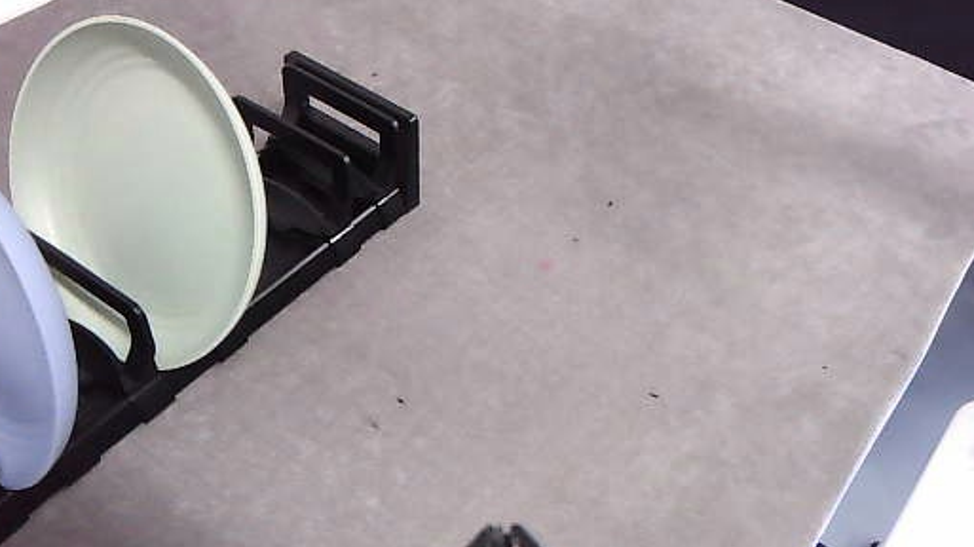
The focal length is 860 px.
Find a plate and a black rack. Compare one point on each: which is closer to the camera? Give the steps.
Plate: at (135, 169), depth: about 51.4 cm
Black rack: at (342, 169), depth: about 57.6 cm
Comparison: 51.4 < 57.6
Closer: plate
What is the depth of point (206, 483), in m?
0.501
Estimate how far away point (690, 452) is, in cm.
53.9
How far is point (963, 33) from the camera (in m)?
1.453
